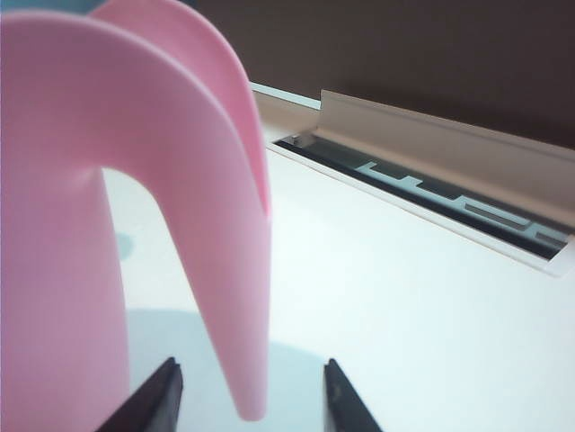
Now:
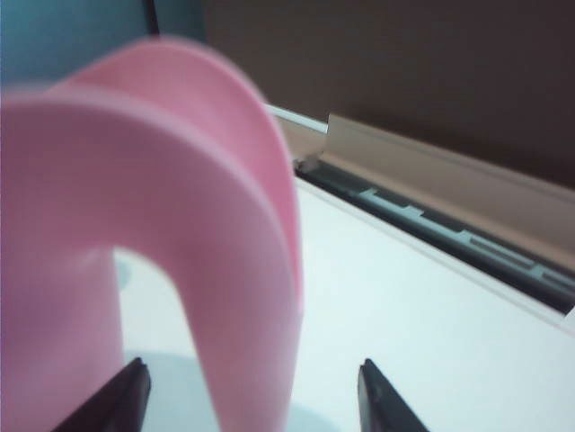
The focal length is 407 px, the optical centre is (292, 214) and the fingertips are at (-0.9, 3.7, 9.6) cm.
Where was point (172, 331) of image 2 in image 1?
[174, 290]
